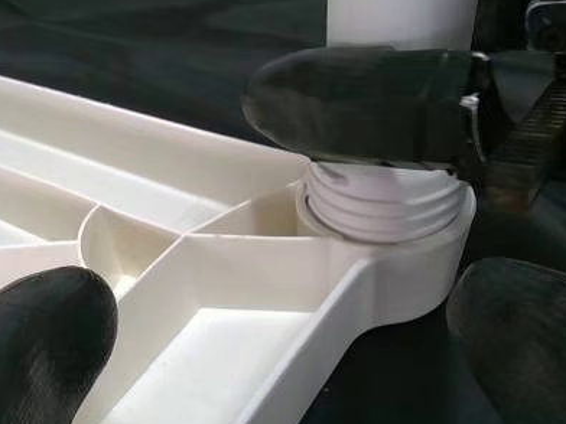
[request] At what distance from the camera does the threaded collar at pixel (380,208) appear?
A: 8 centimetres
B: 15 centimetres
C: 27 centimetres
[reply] B
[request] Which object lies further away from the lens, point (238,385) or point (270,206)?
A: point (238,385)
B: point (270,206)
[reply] B
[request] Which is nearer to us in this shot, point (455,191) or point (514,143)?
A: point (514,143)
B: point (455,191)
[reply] A
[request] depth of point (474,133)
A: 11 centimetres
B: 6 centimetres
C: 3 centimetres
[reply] A
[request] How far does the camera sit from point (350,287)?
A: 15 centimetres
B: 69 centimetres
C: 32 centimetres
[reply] A
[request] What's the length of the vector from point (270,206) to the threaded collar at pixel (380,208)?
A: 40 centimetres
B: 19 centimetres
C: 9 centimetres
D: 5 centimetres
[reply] D
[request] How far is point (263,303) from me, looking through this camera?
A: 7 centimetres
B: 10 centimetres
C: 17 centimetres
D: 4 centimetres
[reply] C
